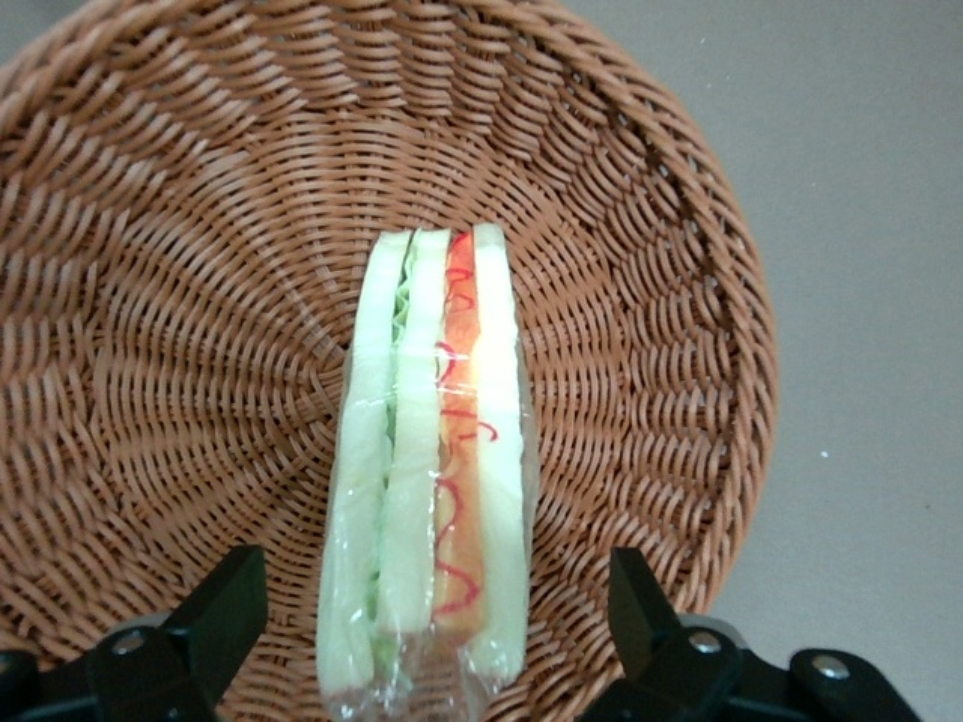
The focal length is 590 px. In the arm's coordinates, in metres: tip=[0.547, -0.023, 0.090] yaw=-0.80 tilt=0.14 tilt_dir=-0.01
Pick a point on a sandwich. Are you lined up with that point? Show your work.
Sandwich: at (428, 467)
Going straight down, the gripper lands at: (442, 555)
Offset right in the image ~ -0.004 m
Offset up in the image ~ 0.028 m
Image right, in the arm's axes = (cos(yaw), sin(yaw)) = (cos(-0.80), sin(-0.80)) = (0.697, -0.717)
Image up, in the arm's axes = (-sin(yaw), cos(yaw)) = (0.717, 0.697)
Move = offset right * image right + offset up * image up = -0.004 * (0.697, -0.717) + 0.028 * (0.717, 0.697) = (0.017, 0.022) m
Target = tip + move = (0.547, -0.023) + (0.017, 0.022) = (0.564, -0.001) m
Length of the move = sqrt(0.017**2 + 0.022**2) = 0.028 m
Lined up (within 0.02 m)? 0.028 >= 0.02, so no
